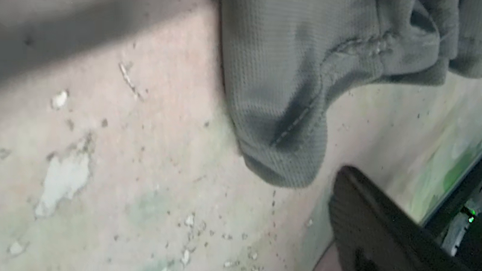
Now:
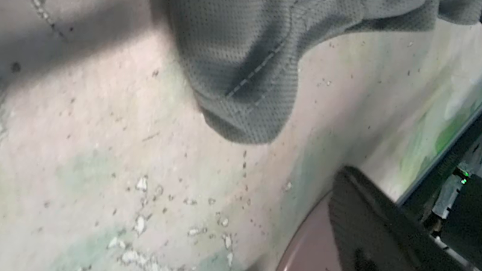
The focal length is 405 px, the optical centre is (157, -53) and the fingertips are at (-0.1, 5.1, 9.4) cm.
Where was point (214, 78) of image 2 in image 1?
[260, 131]
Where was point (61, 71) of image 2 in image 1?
[136, 125]
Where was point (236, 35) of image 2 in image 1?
[277, 92]
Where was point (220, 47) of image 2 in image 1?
[263, 103]
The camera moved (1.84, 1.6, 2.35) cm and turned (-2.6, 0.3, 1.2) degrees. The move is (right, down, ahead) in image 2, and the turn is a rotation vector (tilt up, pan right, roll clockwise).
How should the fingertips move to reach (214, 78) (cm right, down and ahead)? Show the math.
In image 1: (260, 131)
Lens distortion: small
Corrected for the turn = (260, 131) rotated by (2.6, -0.3, -1.2) degrees = (259, 107)
Shift in x = 259 - 214 = 45 px
Pixels from centre = 259 - 157 = 102 px
Depth = (focal length * move right - pixels from centre * move ahead) / shift = (405 * 1.84 - 102 * 2.35) / 45 = (745.2 - 239.7) / 45 = 505.5 / 45 = 11.2 cm
Right of the camera ≈ 1.6 cm
Down from the camera ≈ 3.4 cm
From the fingertips = (right, down, depth) - fingertips = (1.6, 3.4, 11.2) - (-0.1, 5.1, 9.4) = (1.7, -1.7, 1.8) cm
Is that point where the fingertips would close? no
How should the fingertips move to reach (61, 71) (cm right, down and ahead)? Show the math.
In image 1: (136, 125)
Lens distortion: small
Corrected for the turn = (136, 125) rotated by (2.6, -0.3, -1.2) degrees = (138, 104)
Shift in x = 138 - 61 = 77 px
Pixels from centre = 138 - 157 = -19 px
Depth = (focal length * move right - pixels from centre * move ahead) / shift = (405 * 1.84 - (-19) * 2.35) / 77 = (745.2 - (-44.65)) / 77 = 789.85 / 77 = 10.3 cm
Right of the camera ≈ -2.4 cm
Down from the camera ≈ 2.9 cm
From the fingertips = (right, down, depth) - fingertips = (-2.4, 2.9, 10.3) - (-0.1, 5.1, 9.4) = (-2.3, -2.2, 0.9) cm
Is that point where the fingertips would close? no
